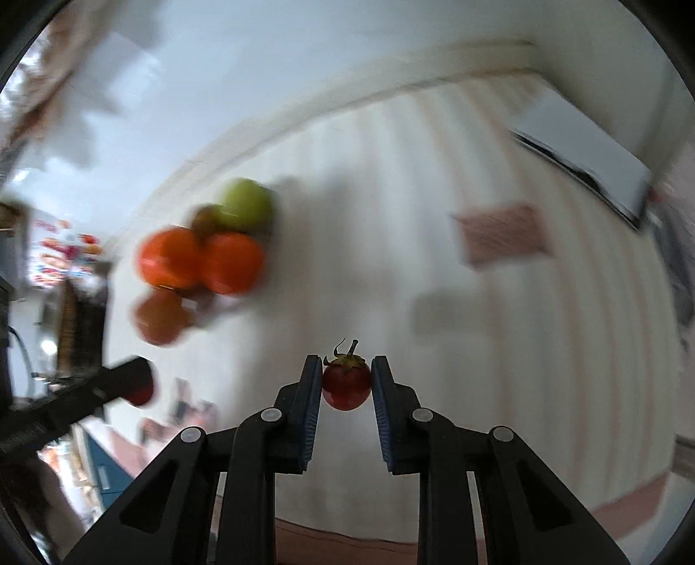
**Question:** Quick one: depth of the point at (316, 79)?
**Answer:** 262 millimeters

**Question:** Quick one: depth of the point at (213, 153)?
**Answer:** 344 millimeters

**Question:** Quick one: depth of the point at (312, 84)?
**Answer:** 270 millimeters

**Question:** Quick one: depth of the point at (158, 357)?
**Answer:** 345 millimeters

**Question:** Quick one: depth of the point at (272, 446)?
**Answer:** 68 millimeters

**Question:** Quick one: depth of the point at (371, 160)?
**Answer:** 261 millimeters

